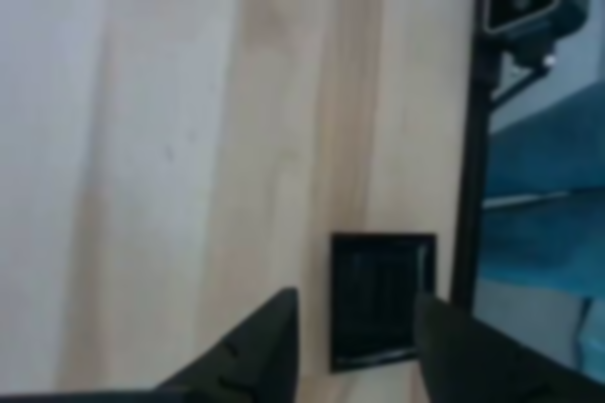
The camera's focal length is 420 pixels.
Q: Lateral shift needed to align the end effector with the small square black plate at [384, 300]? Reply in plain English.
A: Centering the tool tip on the small square black plate at [384, 300] calls for a sideways translation of 18mm right.
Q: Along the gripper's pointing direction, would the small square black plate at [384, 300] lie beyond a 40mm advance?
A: yes
